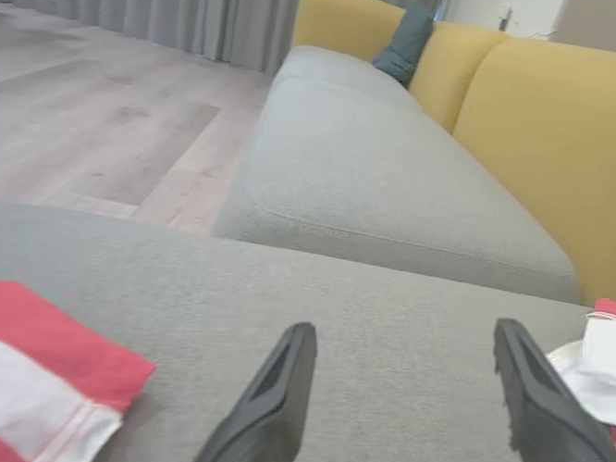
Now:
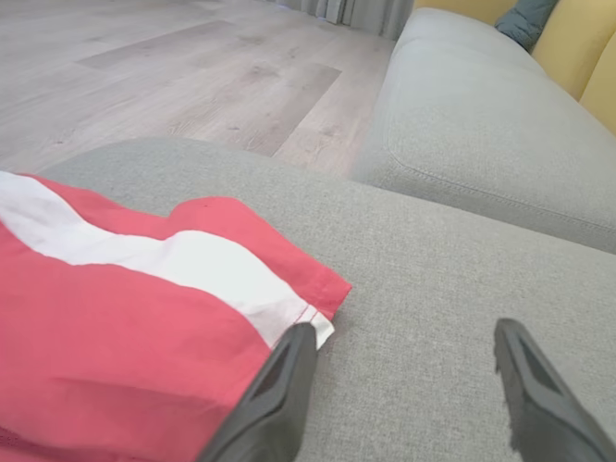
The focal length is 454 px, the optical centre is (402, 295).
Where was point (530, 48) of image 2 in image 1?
[406, 83]
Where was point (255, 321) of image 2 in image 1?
[6, 434]
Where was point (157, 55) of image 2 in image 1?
[8, 98]
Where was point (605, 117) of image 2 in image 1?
[476, 146]
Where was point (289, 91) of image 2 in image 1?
[163, 131]
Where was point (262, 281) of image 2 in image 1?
[21, 384]
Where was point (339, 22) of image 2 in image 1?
[218, 59]
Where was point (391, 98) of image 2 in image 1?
[257, 140]
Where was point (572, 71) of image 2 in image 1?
[443, 105]
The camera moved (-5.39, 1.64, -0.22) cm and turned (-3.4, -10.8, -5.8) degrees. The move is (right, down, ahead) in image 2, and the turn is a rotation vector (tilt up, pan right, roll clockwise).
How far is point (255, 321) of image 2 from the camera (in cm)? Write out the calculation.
In image 1: (6, 434)
Lens distortion: too large to triangulate
Depth by eye ≈ 18.8 cm
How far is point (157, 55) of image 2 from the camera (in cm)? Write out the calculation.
In image 1: (8, 98)
Lens distortion: too large to triangulate
Depth by eye ≈ 165.9 cm
